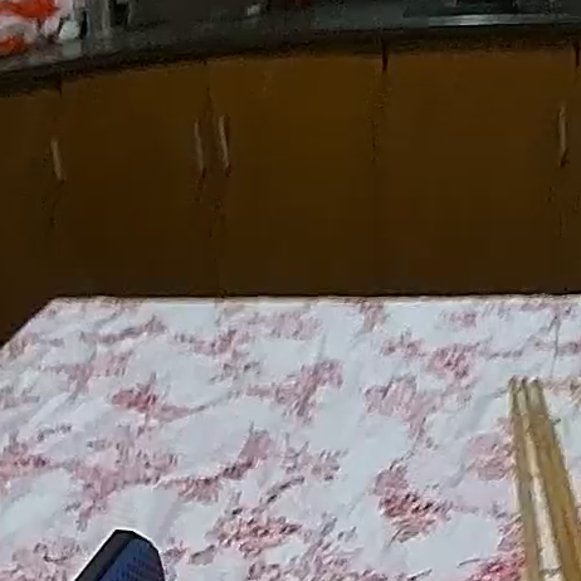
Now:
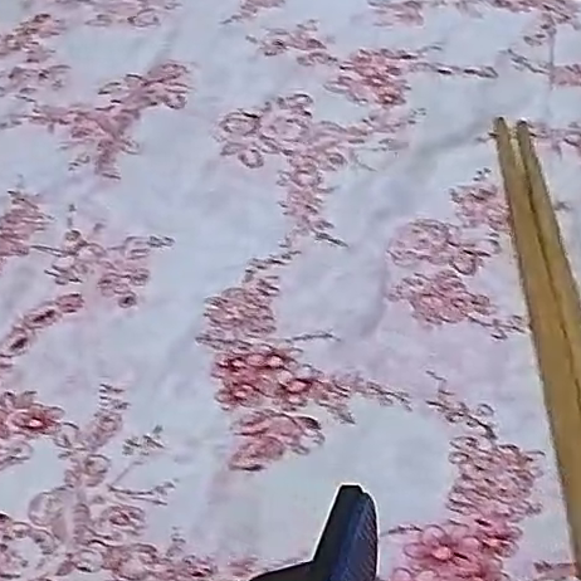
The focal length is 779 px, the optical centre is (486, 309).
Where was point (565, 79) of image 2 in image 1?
[565, 351]
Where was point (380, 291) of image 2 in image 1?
[461, 467]
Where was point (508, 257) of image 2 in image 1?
[528, 447]
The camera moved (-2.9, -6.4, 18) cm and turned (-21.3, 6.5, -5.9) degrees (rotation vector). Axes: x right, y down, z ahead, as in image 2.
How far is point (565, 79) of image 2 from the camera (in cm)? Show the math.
Same point in image 1: (565, 351)
Lens distortion: too large to triangulate
Estimated depth ≈ 28.6 cm
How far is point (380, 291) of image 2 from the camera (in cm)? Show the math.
Same point in image 1: (461, 467)
Lens distortion: small
With the camera's turn undone = (461, 467) rotated by (21.3, -6.5, 5.9) degrees = (370, 166)
Disparity in y = 166 − 291 = -125 px
Pixels from centre = 166 − 309 = -143 px
Depth = (focal length × move down − pixels from centre × move ahead) / disparity = (779 × (-6.4) − (-143) × 18) / (-125) = (-4985.6 − (-2574)) / (-125) = -2411.6 / (-125) = 19.3 cm
